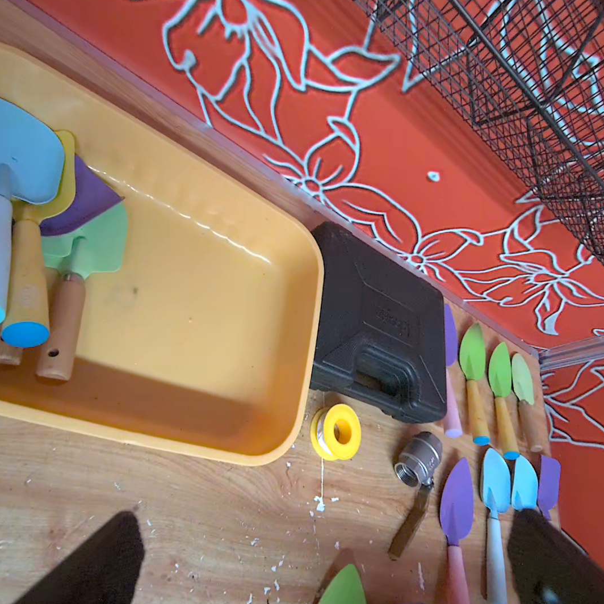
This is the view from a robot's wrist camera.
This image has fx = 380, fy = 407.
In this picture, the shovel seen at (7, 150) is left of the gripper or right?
Left
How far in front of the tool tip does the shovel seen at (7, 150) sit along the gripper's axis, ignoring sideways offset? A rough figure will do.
0.27 m
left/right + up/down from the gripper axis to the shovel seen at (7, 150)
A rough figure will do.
Left 0.25 m / up 0.06 m
